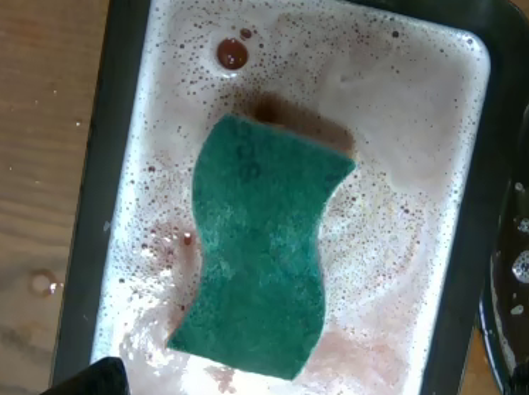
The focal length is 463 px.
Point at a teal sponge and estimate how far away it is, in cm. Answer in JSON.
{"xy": [261, 251], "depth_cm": 21.5}
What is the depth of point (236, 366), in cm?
22.0
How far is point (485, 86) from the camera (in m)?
0.239
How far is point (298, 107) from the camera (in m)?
0.230
